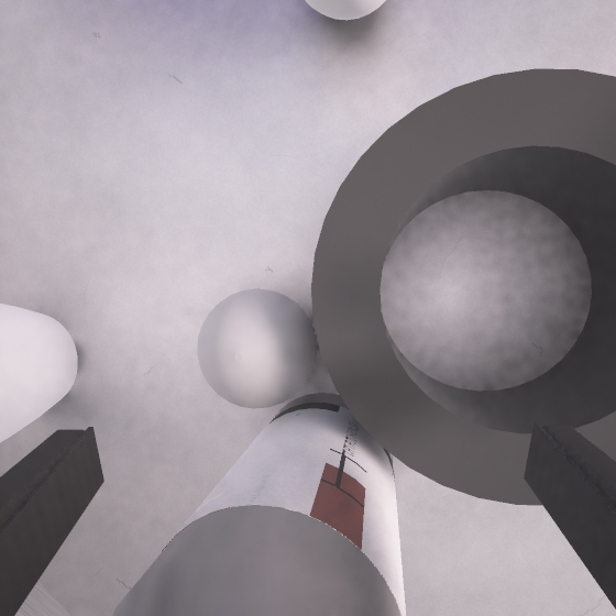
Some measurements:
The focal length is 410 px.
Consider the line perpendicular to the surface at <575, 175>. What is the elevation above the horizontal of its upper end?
roughly 0 degrees
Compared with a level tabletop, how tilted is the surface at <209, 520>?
roughly 90 degrees
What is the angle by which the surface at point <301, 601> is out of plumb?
roughly 25 degrees
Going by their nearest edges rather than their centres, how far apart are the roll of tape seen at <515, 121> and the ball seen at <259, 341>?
roughly 0.5cm
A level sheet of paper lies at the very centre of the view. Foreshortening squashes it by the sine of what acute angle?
roughly 80 degrees
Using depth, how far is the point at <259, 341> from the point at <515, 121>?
roughly 9.4cm
